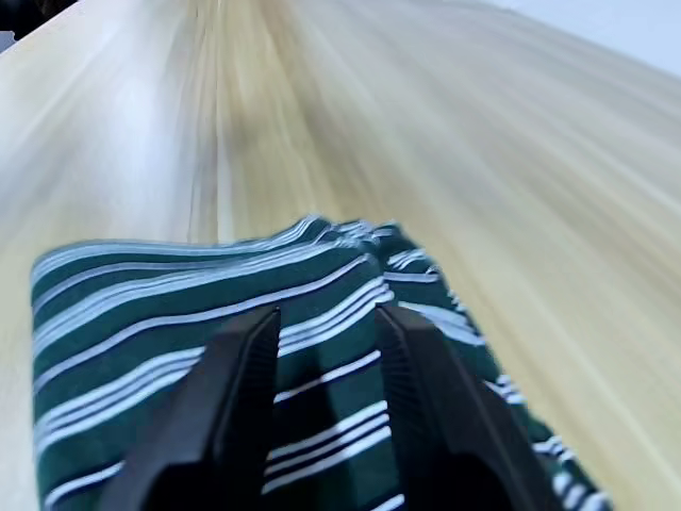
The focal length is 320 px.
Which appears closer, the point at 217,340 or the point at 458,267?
the point at 217,340

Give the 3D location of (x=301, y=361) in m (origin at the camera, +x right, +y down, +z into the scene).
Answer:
(-0.015, 0.033, 0.127)

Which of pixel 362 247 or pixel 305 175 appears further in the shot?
pixel 305 175

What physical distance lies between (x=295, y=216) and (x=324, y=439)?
0.423 feet

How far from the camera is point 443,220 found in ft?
0.685

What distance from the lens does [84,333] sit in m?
0.130

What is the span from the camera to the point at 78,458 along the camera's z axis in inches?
4.14

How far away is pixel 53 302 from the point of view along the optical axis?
14.0 cm

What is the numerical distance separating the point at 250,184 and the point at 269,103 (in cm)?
13.2

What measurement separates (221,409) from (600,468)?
0.137 metres

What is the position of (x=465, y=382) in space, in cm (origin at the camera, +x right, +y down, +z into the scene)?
(2.6, 2.2, 6.6)

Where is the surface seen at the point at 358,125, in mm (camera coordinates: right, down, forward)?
(17, -137, 291)

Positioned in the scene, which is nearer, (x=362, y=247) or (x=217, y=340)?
(x=217, y=340)

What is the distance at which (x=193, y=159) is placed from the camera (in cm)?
23.9

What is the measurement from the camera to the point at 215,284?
5.82 inches

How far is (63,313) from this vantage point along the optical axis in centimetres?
13.6

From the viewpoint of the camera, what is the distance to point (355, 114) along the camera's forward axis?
30.6 centimetres

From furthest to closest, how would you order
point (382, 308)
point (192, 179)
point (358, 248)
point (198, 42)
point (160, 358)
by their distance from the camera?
1. point (198, 42)
2. point (192, 179)
3. point (358, 248)
4. point (160, 358)
5. point (382, 308)

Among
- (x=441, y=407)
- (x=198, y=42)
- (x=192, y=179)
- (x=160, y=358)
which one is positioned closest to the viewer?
(x=441, y=407)

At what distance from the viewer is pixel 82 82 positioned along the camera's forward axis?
1.085ft

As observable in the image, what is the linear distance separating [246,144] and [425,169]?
0.142 meters

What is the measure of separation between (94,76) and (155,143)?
184 millimetres

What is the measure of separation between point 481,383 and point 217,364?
0.183ft
